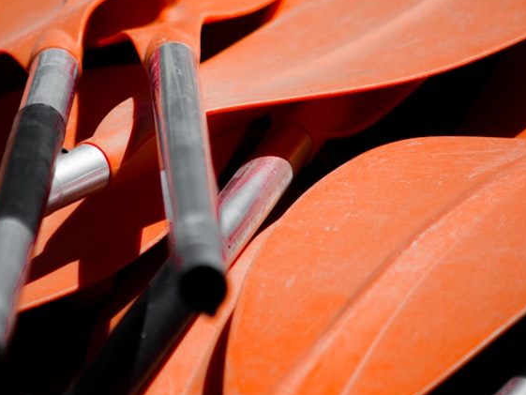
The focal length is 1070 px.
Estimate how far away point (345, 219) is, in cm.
106.2
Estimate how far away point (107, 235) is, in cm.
109.8
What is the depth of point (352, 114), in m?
1.220
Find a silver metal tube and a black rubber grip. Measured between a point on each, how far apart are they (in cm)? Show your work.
Silver metal tube: at (16, 211), depth ≈ 87.5 cm
Black rubber grip: at (29, 164), depth ≈ 94.0 cm
Difference across the image ≈ 3.4 cm
Depth difference = 94.0 - 87.5 = 6.5 cm
Distance = sqrt(difference across the image^2 + depth difference^2) = sqrt(3.4^2 + 6.5^2) = 7.3 cm
